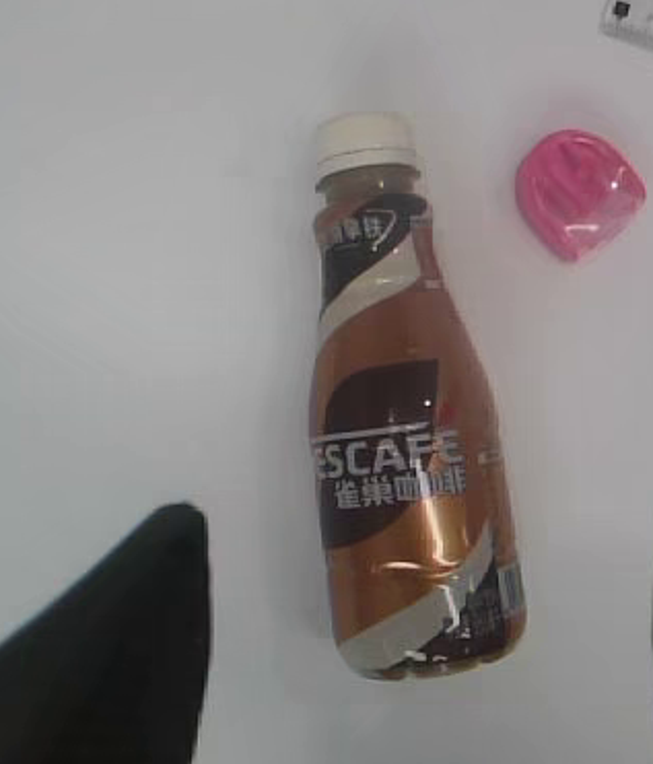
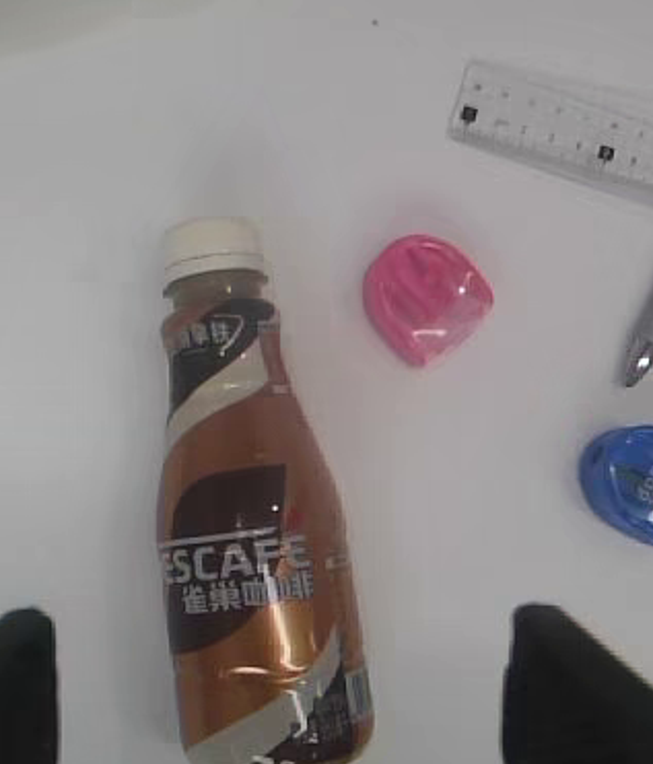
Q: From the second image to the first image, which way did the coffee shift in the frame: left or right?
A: Right.
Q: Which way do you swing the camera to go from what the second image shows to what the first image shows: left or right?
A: Left.
